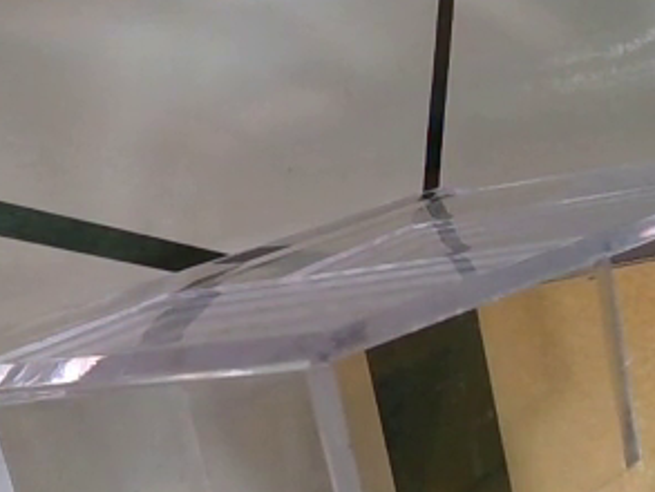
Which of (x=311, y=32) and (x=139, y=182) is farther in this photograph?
(x=311, y=32)

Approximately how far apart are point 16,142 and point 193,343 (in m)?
0.031

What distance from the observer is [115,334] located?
106 mm

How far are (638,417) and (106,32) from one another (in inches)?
3.08

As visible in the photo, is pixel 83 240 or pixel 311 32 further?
pixel 311 32

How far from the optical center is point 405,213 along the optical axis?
14.8 cm

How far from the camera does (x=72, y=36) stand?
108 millimetres

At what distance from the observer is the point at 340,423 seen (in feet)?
0.414

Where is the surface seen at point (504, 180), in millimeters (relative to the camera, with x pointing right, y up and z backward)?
(32, 11, -169)

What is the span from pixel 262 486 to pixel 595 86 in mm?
117

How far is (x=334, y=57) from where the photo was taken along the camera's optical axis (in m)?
0.140

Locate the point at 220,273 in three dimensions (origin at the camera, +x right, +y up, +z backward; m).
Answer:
(-0.015, -0.004, -0.120)

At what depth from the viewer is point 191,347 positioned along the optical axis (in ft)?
0.345

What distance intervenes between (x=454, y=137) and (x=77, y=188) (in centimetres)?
7.5

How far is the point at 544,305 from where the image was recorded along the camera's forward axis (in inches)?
4.13

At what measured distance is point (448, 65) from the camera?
0.159 metres

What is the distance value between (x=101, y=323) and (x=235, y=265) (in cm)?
2.3

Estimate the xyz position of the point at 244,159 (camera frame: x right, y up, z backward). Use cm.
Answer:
(-1.2, 1.2, -12.6)

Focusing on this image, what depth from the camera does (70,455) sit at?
0.101m
